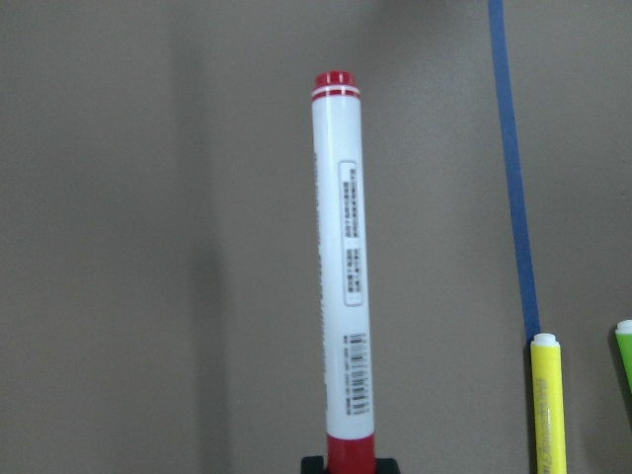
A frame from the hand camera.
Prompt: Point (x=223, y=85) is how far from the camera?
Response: Close to 262 mm.

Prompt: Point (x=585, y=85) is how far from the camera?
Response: Close to 293 mm.

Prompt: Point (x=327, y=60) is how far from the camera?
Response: Close to 271 mm.

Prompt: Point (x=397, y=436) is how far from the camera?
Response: Close to 257 mm.

